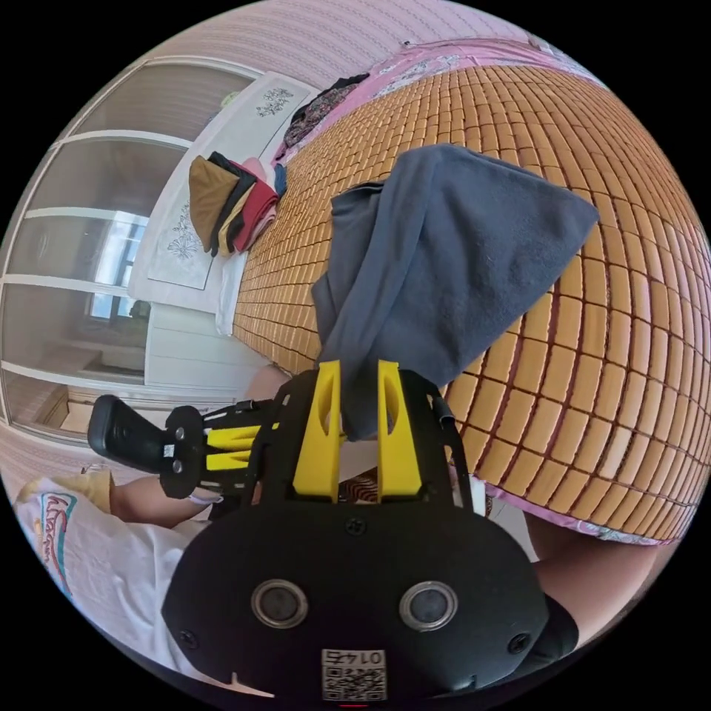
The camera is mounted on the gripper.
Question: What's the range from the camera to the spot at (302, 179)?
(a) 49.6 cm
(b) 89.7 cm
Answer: a

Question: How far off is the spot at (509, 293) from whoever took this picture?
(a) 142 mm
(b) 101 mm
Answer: a

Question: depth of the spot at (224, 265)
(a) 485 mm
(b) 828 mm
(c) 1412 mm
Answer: b

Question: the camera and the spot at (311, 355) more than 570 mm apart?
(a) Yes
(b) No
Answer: b

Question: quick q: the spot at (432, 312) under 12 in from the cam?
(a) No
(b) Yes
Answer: b

